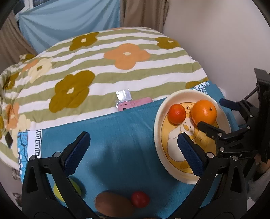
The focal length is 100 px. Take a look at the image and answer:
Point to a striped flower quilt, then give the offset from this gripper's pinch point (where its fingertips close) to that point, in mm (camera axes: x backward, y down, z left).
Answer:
(101, 67), offset (-406, -235, 183)

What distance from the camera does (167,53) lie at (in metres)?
0.642

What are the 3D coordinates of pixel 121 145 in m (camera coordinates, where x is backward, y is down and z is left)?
(-0.179, 0.079, 0.023)

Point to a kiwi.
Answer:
[113, 204]

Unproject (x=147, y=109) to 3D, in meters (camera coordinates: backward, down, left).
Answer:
(-0.224, 0.013, -0.030)

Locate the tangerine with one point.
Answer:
[176,113]

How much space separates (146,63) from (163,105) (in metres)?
0.462

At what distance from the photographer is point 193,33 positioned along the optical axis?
2.186 feet

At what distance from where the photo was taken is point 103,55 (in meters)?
0.598

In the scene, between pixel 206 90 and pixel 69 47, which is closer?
pixel 206 90

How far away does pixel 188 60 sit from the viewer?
0.586m

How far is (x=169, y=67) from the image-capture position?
0.567 m

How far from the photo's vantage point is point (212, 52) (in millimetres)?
574

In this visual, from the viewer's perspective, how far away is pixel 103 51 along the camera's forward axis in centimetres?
62.0

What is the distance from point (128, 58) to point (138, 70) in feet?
0.418

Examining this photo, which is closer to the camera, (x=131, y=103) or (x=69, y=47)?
(x=131, y=103)

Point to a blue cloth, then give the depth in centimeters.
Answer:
(118, 134), 19.0 centimeters

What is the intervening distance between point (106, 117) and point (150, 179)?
15.0 centimetres

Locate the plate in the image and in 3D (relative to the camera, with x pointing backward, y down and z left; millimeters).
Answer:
(158,117), at (-172, 25, -42)

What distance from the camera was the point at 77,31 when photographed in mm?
886

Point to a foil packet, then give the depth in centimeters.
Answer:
[124, 95], 45.7 centimeters

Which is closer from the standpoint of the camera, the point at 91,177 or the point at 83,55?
the point at 91,177

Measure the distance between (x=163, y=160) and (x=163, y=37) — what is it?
0.963m
